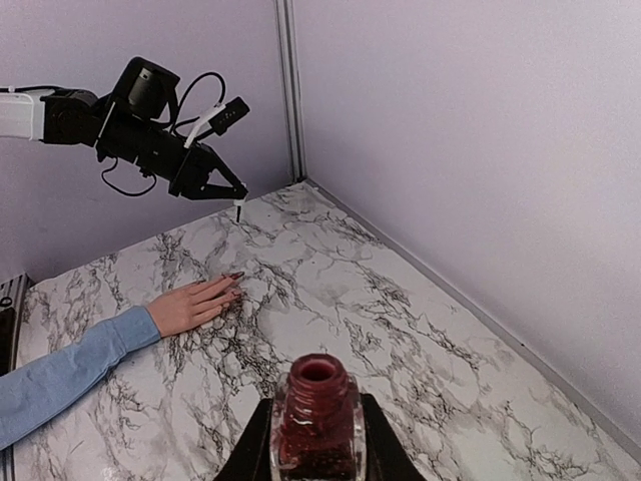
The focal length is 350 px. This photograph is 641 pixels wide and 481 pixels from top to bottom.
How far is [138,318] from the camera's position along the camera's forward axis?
0.46 metres

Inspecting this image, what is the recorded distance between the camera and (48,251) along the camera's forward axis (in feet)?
2.08

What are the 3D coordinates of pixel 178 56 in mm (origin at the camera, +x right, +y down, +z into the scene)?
(-270, -367, 602)

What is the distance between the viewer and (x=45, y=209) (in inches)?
23.27

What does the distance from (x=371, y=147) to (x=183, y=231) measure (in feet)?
1.36

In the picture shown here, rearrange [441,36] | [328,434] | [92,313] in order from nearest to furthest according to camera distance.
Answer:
1. [328,434]
2. [441,36]
3. [92,313]

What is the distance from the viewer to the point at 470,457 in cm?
30.5

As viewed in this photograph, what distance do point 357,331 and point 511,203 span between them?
0.888ft

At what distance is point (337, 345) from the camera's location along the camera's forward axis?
17.84 inches

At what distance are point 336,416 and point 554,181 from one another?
0.39 m

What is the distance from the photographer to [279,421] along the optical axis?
75 millimetres

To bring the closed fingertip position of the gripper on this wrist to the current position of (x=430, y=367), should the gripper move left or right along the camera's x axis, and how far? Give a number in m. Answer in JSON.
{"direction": "right", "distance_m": 0.152}

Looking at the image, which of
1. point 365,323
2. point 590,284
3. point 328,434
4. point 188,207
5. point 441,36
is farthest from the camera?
point 188,207

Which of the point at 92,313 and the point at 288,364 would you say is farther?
the point at 92,313

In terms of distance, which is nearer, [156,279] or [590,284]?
[590,284]

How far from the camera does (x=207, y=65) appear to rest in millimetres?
643

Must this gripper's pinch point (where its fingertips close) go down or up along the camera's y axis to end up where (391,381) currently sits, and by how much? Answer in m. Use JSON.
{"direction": "down", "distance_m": 0.128}

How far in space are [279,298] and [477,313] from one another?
0.31 m

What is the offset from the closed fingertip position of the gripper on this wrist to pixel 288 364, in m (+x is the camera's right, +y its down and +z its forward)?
(-0.031, 0.114, 0.340)

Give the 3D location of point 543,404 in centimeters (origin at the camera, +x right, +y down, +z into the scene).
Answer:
(29.5, 21.2, 33.7)

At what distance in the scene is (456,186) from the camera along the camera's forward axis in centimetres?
46.9

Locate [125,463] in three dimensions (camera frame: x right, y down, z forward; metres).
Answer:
(-0.224, 0.271, 0.312)

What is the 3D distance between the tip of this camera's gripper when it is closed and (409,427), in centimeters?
32.4

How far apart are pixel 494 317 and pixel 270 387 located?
0.35 m

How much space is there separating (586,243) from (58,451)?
705mm

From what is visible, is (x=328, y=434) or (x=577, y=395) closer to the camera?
(x=328, y=434)

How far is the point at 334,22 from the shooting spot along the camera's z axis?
55.3cm
